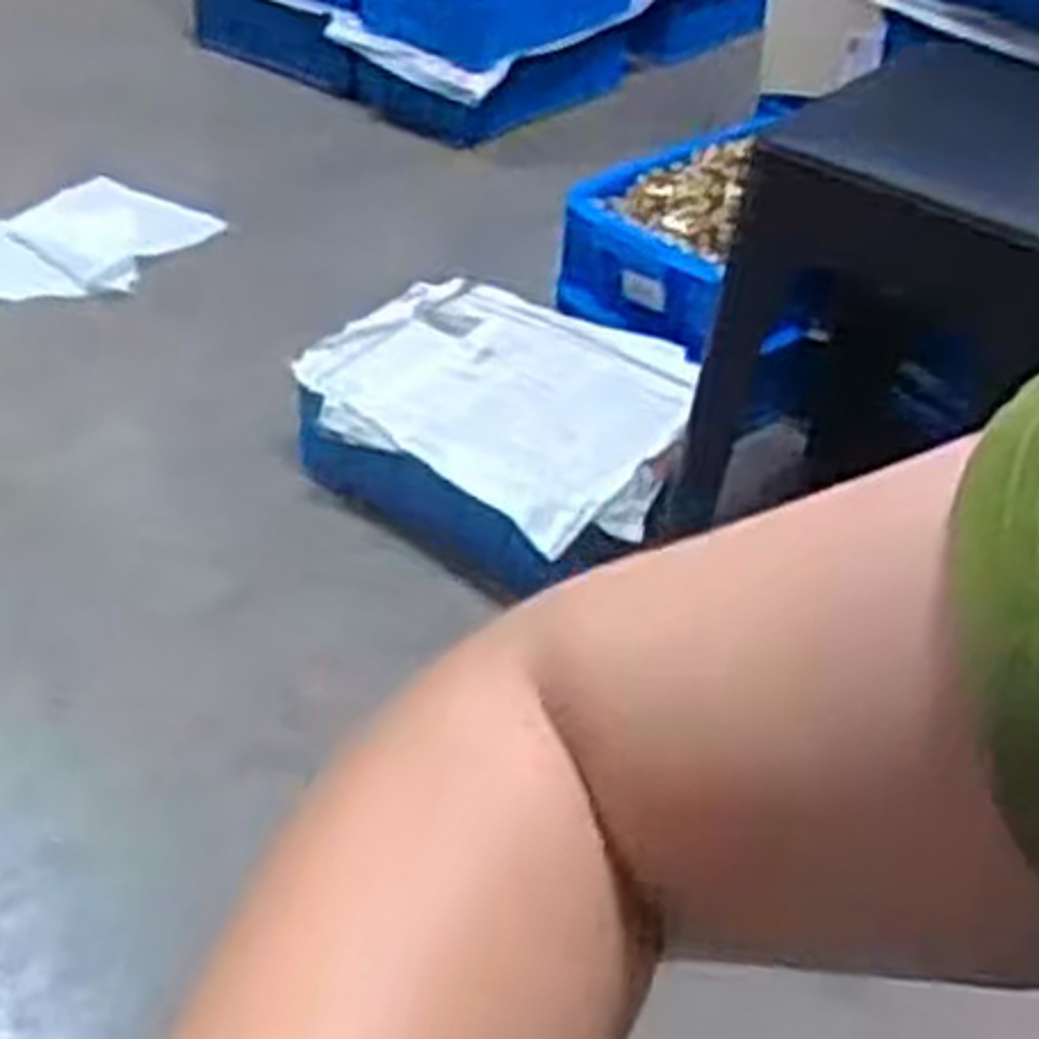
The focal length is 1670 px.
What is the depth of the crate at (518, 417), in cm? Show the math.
Edges: (290, 366), (663, 487)
Actual size ≈ 38.1 cm
Apparent size = √((663 − 290)² + (487 − 366)²) = 392 px
Depth = focal length × actual size / apparent size = 1670 × 38.1 / 392 = 162.3 cm
